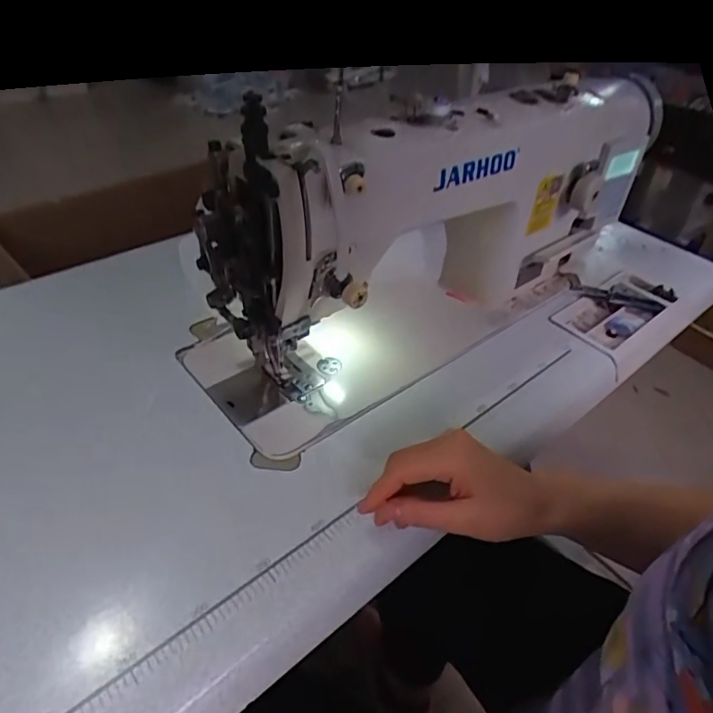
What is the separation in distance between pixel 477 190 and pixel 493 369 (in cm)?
18.5

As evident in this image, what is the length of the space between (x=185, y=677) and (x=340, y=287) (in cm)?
29.6

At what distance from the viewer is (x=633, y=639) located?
0.289m

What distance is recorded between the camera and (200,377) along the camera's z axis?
0.525 meters

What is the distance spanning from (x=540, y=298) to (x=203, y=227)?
43.9 cm

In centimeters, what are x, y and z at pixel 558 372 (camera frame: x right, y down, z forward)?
(21.8, 1.8, 57.3)

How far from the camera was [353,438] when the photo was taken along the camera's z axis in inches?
19.04

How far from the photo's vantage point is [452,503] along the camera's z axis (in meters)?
0.384

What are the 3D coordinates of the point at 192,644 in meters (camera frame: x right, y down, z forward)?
(-0.106, 0.185, 0.341)

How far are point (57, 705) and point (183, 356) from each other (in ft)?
1.015

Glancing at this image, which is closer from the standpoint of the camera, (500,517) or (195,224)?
(500,517)

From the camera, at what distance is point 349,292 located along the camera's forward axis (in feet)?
1.397

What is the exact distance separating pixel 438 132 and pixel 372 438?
0.279 metres

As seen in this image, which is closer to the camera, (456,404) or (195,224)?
(195,224)

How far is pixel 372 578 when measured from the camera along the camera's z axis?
0.398 metres

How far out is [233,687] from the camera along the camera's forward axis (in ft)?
1.101

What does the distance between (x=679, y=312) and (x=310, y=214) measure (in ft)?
1.841

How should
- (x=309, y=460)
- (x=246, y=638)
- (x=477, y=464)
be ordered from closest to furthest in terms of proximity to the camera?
(x=246, y=638)
(x=477, y=464)
(x=309, y=460)

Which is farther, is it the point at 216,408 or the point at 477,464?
the point at 216,408

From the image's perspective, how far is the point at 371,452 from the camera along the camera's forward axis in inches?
18.88

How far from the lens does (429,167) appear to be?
1.484 ft

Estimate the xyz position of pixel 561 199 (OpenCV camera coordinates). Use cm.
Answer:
(24.2, -18.5, 62.6)

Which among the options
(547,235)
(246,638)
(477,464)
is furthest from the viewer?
(547,235)
